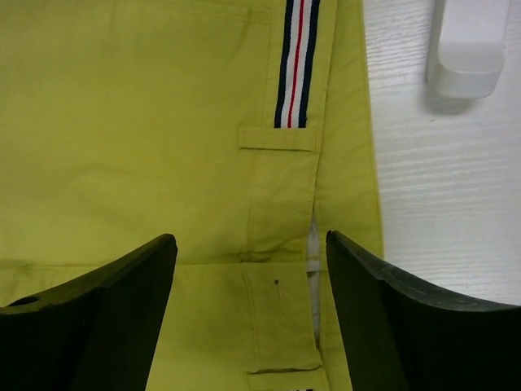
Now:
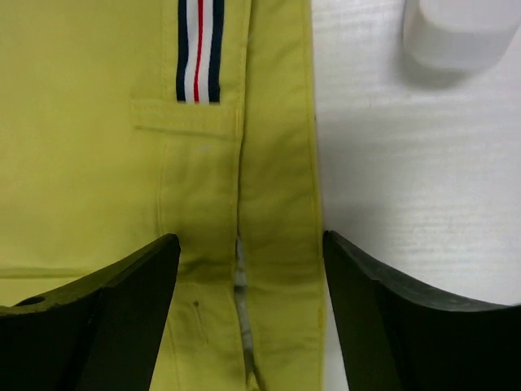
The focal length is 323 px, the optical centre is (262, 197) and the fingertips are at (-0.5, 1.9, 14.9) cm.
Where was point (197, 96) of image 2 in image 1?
[290, 124]
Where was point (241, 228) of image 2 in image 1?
[316, 219]
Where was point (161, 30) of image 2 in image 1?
[266, 83]
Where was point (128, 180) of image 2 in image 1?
[230, 185]
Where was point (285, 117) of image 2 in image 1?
[351, 137]
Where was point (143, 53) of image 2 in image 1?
[251, 97]
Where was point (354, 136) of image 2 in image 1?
[398, 149]
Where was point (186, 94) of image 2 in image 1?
[281, 123]
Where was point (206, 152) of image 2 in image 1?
[293, 162]
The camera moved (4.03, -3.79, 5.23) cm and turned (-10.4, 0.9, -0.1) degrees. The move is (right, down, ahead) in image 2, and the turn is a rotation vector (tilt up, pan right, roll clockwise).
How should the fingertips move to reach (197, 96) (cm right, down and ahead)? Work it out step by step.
In image 1: (290, 124)
Lens distortion: small
Corrected for the turn = (290, 124) rotated by (10.4, -0.9, 0.1) degrees = (287, 59)
Disparity in x = 287 - 197 = 90 px
Pixels from centre = 287 - 262 = 25 px
Depth = (focal length × move right - pixels from centre × move ahead) / disparity = (323 × 4.03 - 25 × 5.23) / 90 = (1301.69 - 130.75) / 90 = 1170.94 / 90 = 13.0 cm
Right of the camera = (x - centre x) × depth / focal length = (197 - 262) × 13.0 / 323 = -2.6 cm
Down from the camera = (y - centre y) × depth / focal length = (96 - 197) × 13.0 / 323 = -4.1 cm
From the fingertips = (right, down, depth) - fingertips = (-2.6, -4.1, 13.0) - (-0.5, 1.9, 14.9) = (-2.1, -6.0, -1.9) cm
Between the fingers? no
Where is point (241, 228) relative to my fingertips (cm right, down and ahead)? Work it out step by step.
In image 1: (316, 219)
Lens distortion: small
Corrected for the turn = (316, 219) rotated by (10.4, -0.9, 0.1) degrees = (311, 160)
Disparity in x = 311 - 241 = 70 px
Pixels from centre = 311 - 262 = 49 px
Depth = (focal length × move right - pixels from centre × move ahead) / disparity = (323 × 4.03 - 49 × 5.23) / 70 = (1301.69 - 256.27) / 70 = 1045.42 / 70 = 14.9 cm
Right of the camera = (x - centre x) × depth / focal length = (241 - 262) × 14.9 / 323 = -1.0 cm
Down from the camera = (y - centre y) × depth / focal length = (228 - 197) × 14.9 / 323 = 1.4 cm
From the fingertips = (right, down, depth) - fingertips = (-1.0, 1.4, 14.9) - (-0.5, 1.9, 14.9) = (-0.5, -0.5, 0.0) cm
Between the fingers? yes
